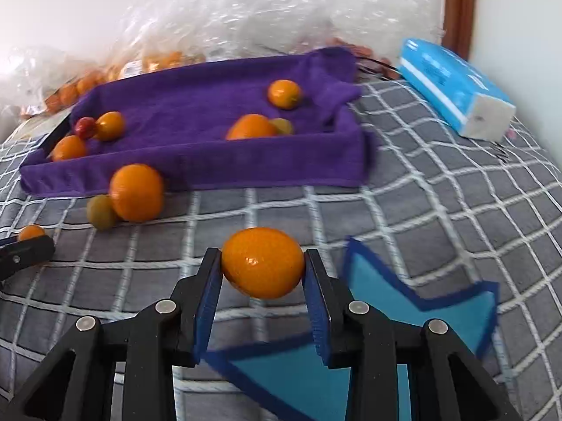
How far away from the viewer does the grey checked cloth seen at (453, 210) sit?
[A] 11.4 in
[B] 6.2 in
B
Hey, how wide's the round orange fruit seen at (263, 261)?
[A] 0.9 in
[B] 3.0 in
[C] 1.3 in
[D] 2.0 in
C
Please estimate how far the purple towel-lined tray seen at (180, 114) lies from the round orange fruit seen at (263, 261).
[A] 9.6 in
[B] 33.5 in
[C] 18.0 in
A
